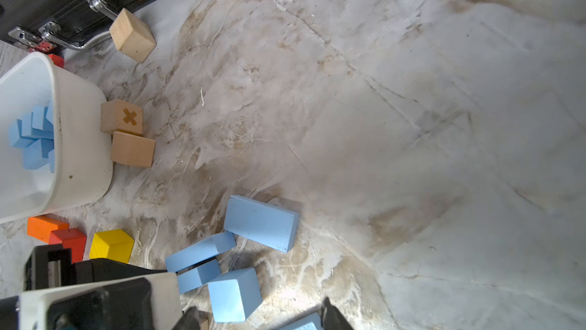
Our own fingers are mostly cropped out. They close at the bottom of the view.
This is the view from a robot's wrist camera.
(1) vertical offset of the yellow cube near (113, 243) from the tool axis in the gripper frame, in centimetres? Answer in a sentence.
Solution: The up/down move of the end effector in its own frame that lines it up with the yellow cube near (113, 243) is 7.6cm down.
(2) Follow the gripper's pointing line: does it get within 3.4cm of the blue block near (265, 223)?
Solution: Yep.
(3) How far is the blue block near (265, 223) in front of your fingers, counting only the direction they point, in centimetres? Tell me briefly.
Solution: About 8.9cm along the axis.
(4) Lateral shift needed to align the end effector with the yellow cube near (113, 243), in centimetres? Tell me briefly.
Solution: Approximately 16.4cm left.
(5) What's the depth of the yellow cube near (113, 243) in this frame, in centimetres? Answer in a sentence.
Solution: The camera is 25.2cm from the yellow cube near (113, 243).
